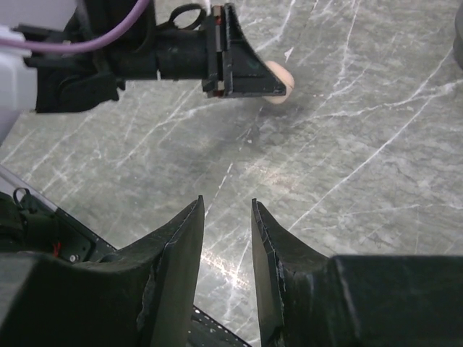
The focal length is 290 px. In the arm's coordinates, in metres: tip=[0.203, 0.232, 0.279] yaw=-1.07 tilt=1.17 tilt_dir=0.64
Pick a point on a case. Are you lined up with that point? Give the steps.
Case: pixel (281, 78)
Where the gripper would land if it went straight down: (295, 234)
Gap right in the image ≈ 0.005 m, ignoring height (the point only appears left of the landing spot because of the viewpoint)
Gap up in the image ≈ 0.196 m
Image right, in the arm's axes = (cos(yaw), sin(yaw)) = (cos(-1.07), sin(-1.07)) = (0.480, -0.877)
Image up, in the arm's axes = (-sin(yaw), cos(yaw)) = (0.877, 0.480)
Move = gap right × image right + gap up × image up = 0.005 × (0.480, -0.877) + 0.196 × (0.877, 0.480) = (0.174, 0.090) m
New position = tip + move = (0.203, 0.232) + (0.174, 0.090) = (0.377, 0.322) m
Distance to move = √(0.174² + 0.090²) = 0.196 m
Lined up (within 0.02 m)? 0.196 ≥ 0.02, so no
